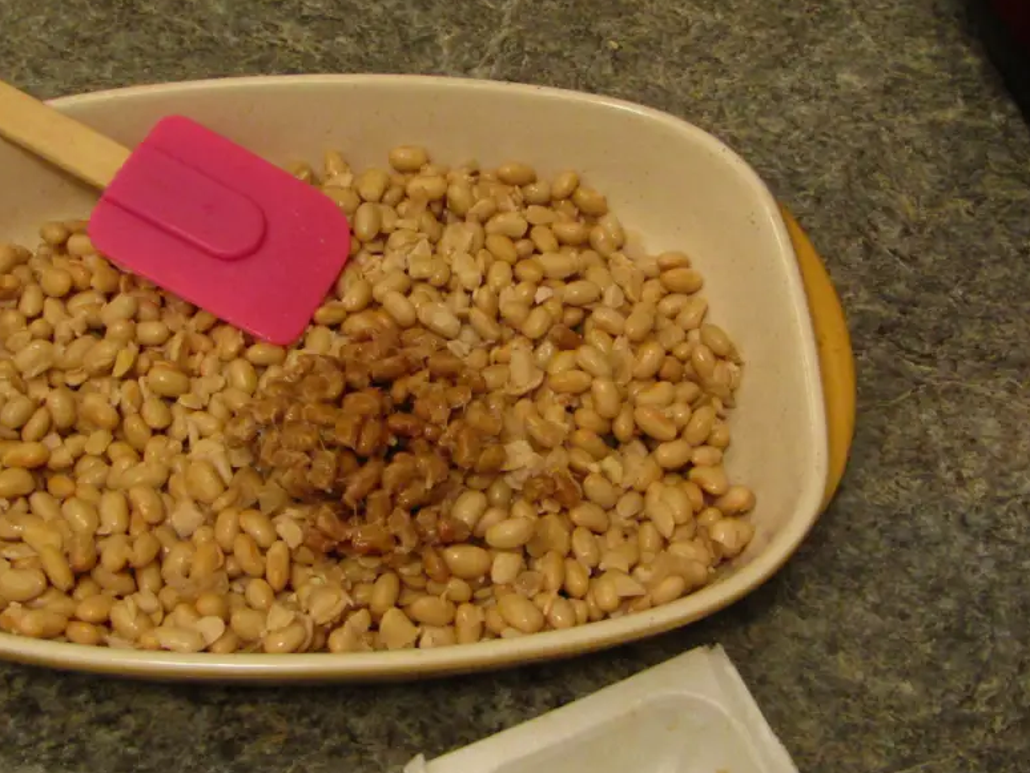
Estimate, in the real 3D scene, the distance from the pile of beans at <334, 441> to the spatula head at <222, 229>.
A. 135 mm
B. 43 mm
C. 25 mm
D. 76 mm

D.

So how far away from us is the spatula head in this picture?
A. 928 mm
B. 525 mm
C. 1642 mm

B.

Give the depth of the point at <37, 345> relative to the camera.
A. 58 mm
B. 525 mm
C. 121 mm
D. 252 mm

B.

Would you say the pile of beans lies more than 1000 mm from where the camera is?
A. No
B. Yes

A.

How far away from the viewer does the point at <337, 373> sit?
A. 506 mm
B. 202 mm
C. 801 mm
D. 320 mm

A.

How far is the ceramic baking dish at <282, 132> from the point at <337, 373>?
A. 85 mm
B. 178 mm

A.

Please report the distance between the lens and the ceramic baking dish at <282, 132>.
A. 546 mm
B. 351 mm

A.

